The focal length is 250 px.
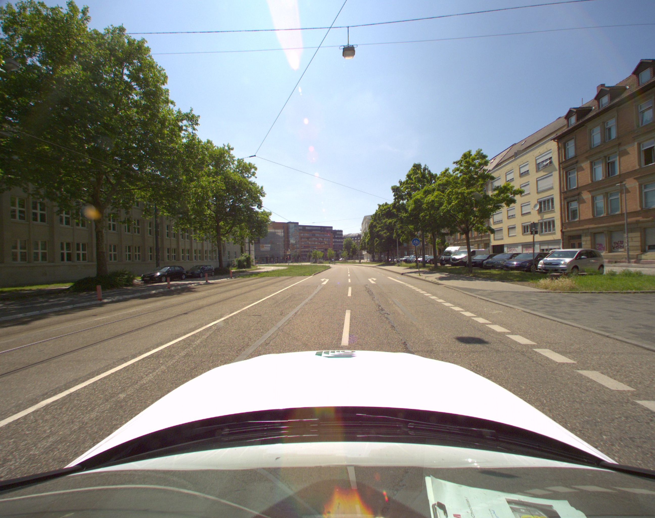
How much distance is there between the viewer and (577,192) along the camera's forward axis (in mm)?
26875

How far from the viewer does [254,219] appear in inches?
1363

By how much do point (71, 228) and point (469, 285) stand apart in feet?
115

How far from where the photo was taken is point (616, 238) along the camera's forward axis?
76.8 feet

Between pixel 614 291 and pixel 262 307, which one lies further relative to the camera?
pixel 614 291

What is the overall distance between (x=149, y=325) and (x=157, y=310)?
240 centimetres

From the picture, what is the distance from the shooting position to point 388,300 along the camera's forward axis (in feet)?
28.4

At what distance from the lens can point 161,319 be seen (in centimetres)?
666

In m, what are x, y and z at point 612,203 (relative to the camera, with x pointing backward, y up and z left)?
(-23.74, 5.12, -27.15)

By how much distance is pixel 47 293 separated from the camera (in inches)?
592

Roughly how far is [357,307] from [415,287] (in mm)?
5735

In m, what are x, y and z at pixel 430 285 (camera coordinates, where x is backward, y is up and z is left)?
(-12.89, -1.48, -5.21)

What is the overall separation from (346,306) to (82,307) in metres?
9.80

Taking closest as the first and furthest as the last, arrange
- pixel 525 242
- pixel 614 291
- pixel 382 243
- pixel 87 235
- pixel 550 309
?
pixel 550 309 → pixel 614 291 → pixel 87 235 → pixel 525 242 → pixel 382 243

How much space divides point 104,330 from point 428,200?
1736 centimetres

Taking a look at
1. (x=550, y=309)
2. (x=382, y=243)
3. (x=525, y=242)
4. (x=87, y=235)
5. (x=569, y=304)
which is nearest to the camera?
(x=550, y=309)

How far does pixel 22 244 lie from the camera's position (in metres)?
21.0

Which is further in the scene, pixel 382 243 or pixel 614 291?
pixel 382 243

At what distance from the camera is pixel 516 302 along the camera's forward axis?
794cm

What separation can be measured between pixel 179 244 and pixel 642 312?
152ft

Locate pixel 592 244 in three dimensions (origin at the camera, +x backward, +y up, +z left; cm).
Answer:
(-2551, 132, -2709)

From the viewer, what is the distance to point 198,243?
147ft

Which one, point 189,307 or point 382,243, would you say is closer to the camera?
point 189,307
